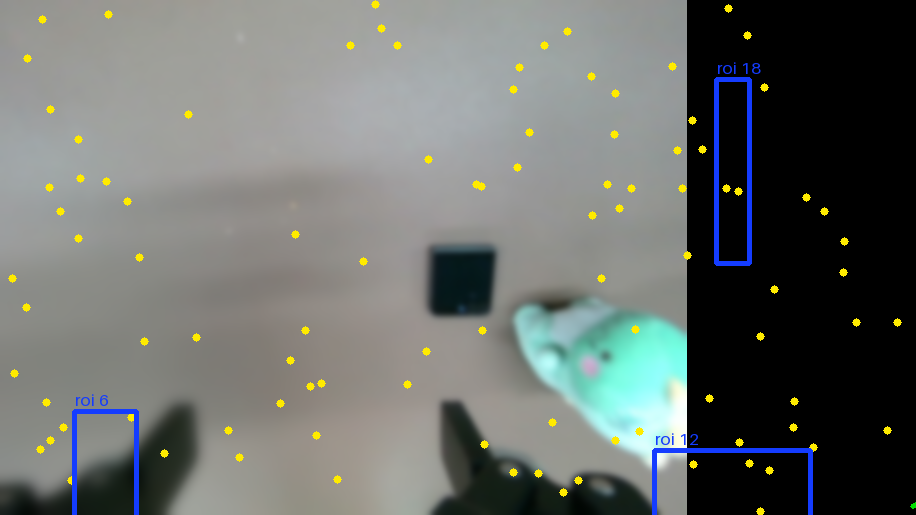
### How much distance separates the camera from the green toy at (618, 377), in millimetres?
Estimated at 339 mm.

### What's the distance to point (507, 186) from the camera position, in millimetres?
It's roughly 459 mm from the lens.

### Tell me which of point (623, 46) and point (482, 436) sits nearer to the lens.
It looks like point (623, 46) is nearer.

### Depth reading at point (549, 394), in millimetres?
Point (549, 394) sits about 527 mm away.

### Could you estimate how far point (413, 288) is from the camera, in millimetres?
The depth is 493 mm.

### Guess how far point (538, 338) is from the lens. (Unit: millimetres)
The camera is 441 mm from point (538, 338).

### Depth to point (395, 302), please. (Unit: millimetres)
I'd estimate 498 mm.

